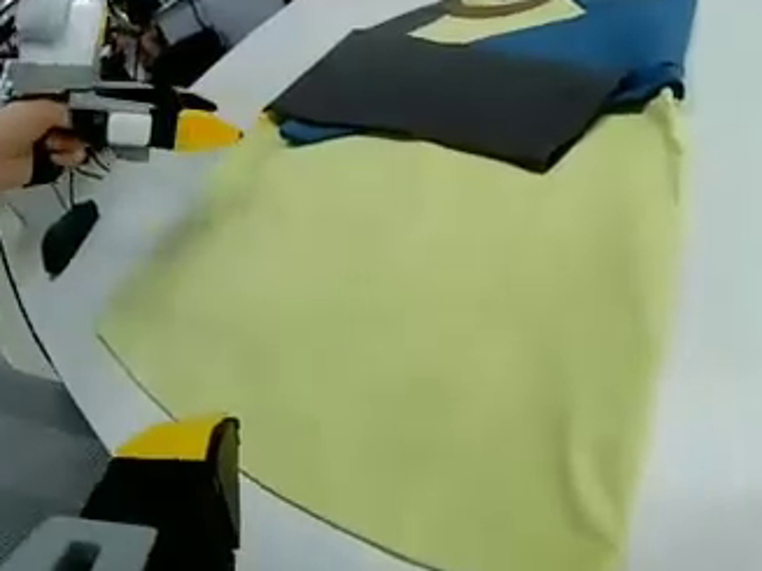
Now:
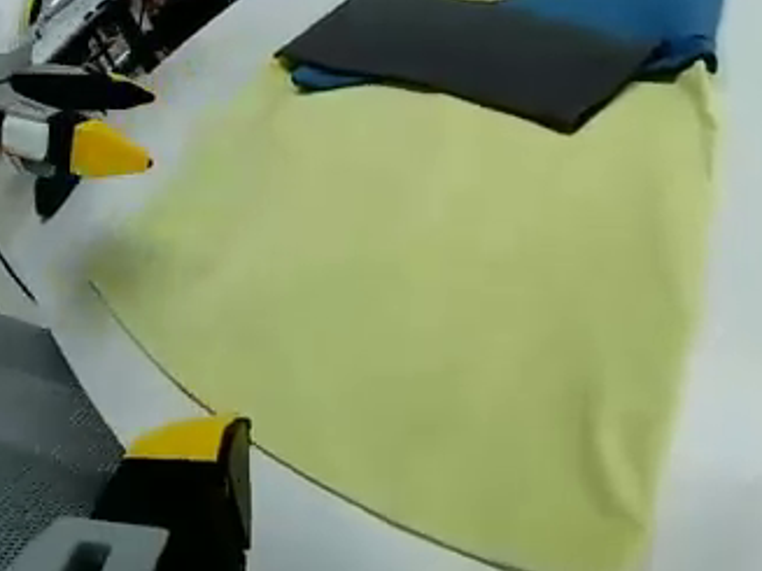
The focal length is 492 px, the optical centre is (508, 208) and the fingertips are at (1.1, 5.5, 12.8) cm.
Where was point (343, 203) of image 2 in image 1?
[332, 252]
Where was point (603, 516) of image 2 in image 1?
[578, 537]
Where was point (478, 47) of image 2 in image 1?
[456, 92]
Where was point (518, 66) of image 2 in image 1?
[493, 108]
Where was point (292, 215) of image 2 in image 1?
[285, 265]
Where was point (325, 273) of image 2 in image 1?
[316, 318]
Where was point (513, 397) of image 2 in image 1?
[492, 427]
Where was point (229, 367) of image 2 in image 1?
[230, 408]
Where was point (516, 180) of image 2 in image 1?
[492, 221]
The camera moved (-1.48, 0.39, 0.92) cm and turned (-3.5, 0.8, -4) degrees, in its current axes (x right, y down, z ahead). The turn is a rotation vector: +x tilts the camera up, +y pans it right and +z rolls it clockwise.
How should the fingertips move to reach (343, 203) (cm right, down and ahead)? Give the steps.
In image 1: (332, 252)
Lens distortion: too large to triangulate
Depth ≈ 23.5 cm
Right of the camera ≈ -8.2 cm
Down from the camera ≈ -0.2 cm
Offset = (right, down, depth) − fingertips = (-8.2, -0.2, 23.5) − (1.1, 5.5, 12.8) = (-9.3, -5.7, 10.7) cm
Is that point where the fingertips would close? no
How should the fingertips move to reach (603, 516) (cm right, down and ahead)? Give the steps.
In image 1: (578, 537)
Lens distortion: too large to triangulate
Depth ≈ 12.1 cm
Right of the camera ≈ 2.8 cm
Down from the camera ≈ 9.0 cm
Offset = (right, down, depth) − fingertips = (2.8, 9.0, 12.1) − (1.1, 5.5, 12.8) = (1.7, 3.5, -0.7) cm
Is that point where the fingertips would close? no
